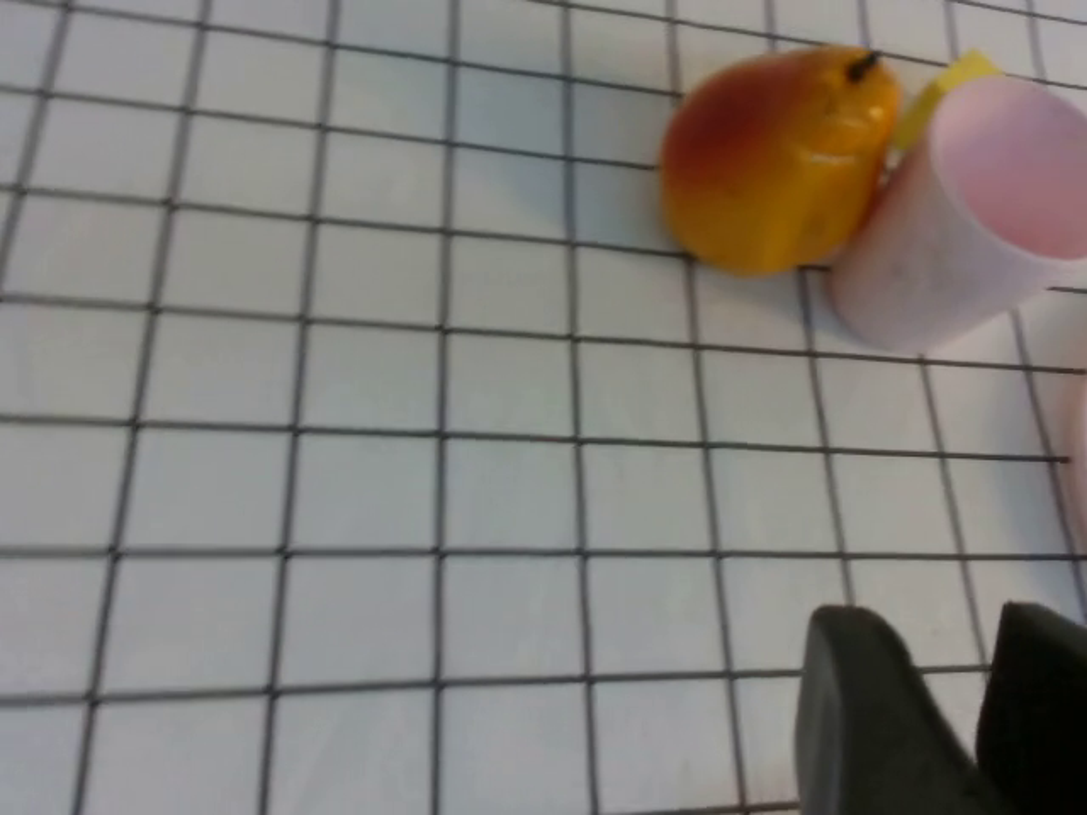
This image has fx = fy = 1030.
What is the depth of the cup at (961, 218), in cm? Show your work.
Real size ≈ 6.8 cm
Edges: (894, 174), (1057, 281)
Size in the image = √((1057 − 894)² + (281 − 174)²) = 195 px
Depth = focal length × real size ÷ size in the image = 1030 × 6.8 ÷ 195 = 35.9 cm
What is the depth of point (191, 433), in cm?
35.0
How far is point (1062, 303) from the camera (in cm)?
47.9
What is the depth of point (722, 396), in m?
0.41
